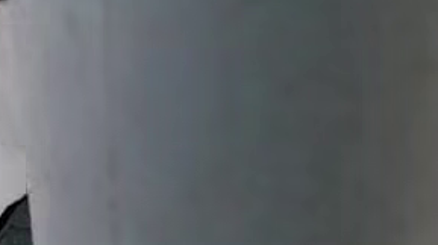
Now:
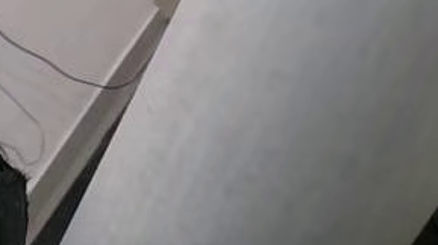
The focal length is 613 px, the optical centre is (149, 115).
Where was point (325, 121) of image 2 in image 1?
out of view
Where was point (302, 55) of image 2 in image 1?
out of view
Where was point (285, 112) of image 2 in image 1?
out of view
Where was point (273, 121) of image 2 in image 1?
out of view
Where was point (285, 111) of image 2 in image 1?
out of view
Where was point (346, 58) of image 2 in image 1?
out of view
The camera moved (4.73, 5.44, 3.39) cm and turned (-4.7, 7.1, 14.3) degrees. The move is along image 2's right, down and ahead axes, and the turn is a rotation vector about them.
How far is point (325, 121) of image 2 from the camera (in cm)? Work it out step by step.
Match in image 1: out of view, so can't triangulate
Estimated depth ~ 6.1 cm
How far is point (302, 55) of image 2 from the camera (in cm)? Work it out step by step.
Match in image 1: out of view, so can't triangulate
Estimated depth ~ 6.1 cm
